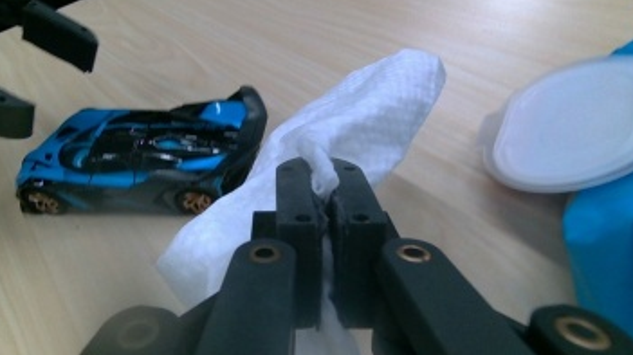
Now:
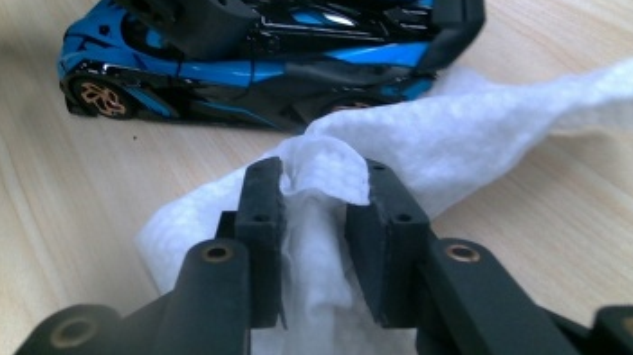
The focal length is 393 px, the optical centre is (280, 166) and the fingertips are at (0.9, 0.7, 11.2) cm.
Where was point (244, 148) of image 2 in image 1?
[147, 228]
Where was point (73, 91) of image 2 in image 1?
[24, 198]
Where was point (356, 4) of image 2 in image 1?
[197, 133]
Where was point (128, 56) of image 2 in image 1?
[60, 173]
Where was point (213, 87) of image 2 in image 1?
[110, 188]
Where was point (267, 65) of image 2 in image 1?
[143, 172]
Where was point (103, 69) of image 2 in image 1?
[41, 182]
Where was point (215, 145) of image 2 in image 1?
[130, 227]
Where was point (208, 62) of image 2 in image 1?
[106, 172]
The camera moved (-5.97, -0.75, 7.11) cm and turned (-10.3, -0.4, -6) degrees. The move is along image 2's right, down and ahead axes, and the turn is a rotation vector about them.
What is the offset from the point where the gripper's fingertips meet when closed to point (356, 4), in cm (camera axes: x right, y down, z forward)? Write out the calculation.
Same point in image 1: (197, 133)
Lens distortion: small
Without the rotation = (197, 133) rotated by (10.3, 0.4, 6) degrees = (205, 51)
Disparity in x = 205 − 356 = -151 px
Pixels from centre = 205 − 280 = -75 px
Depth = (focal length × move right − pixels from centre × move ahead) / disparity = (393 × (-5.97) − (-75) × 7.11) / (-151) = (-2346.21 − (-533.25)) / (-151) = -1812.96 / (-151) = 12.0 cm
Right of the camera = (x − centre x) × depth / focal length = (356 − 280) × 12.0 / 393 = 2.3 cm
Down from the camera = (y − centre y) × depth / focal length = (4 − 166) × 12.0 / 393 = -4.9 cm
From the fingertips = (right, down, depth) − fingertips = (2.3, -4.9, 12.0) − (0.9, 0.7, 11.2) = (1.4, -5.6, 0.8) cm
Between the fingers? no
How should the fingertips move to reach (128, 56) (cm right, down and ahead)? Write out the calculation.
Same point in image 1: (60, 173)
Lens distortion: small
Without the rotation = (60, 173) rotated by (10.3, 0.4, 6) degrees = (64, 79)
Disparity in x = 64 − 128 = -64 px
Pixels from centre = 64 − 280 = -216 px
Depth = (focal length × move right − pixels from centre × move ahead) / disparity = (393 × (-5.97) − (-216) × 7.11) / (-64) = (-2346.21 − (-1535.76)) / (-64) = -810.45 / (-64) = 12.7 cm
Right of the camera = (x − centre x) × depth / focal length = (128 − 280) × 12.7 / 393 = -4.9 cm
Down from the camera = (y − centre y) × depth / focal length = (56 − 166) × 12.7 / 393 = -3.6 cm
From the fingertips = (right, down, depth) − fingertips = (-4.9, -3.6, 12.7) − (0.9, 0.7, 11.2) = (-5.8, -4.3, 1.5) cm
Between the fingers? no
